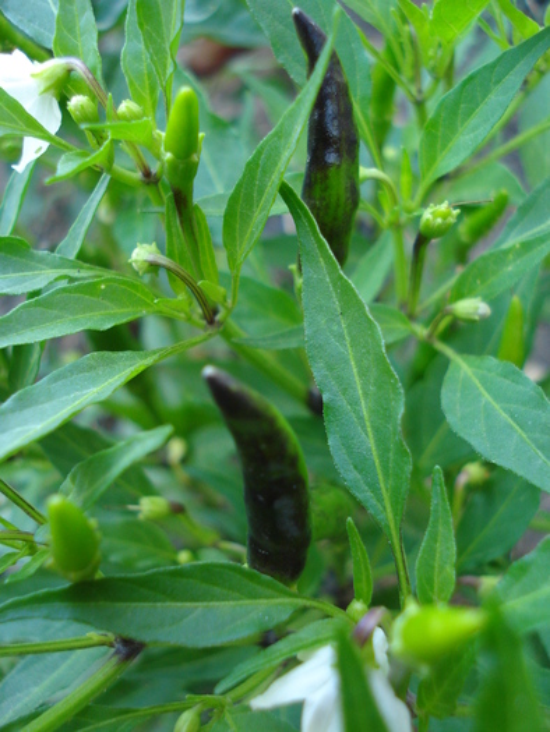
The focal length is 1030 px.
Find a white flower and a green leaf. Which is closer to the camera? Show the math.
White flower: at (328, 692), depth ≈ 14.0 cm
Green leaf: at (353, 379), depth ≈ 16.1 cm
Comparison: 14.0 < 16.1
Closer: white flower
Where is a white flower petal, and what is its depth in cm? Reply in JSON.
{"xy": [298, 682], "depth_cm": 14.2}
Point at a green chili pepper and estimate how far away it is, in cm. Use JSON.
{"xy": [331, 145], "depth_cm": 17.1}
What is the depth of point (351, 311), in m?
0.16
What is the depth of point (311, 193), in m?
0.18
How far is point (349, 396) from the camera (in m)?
0.16
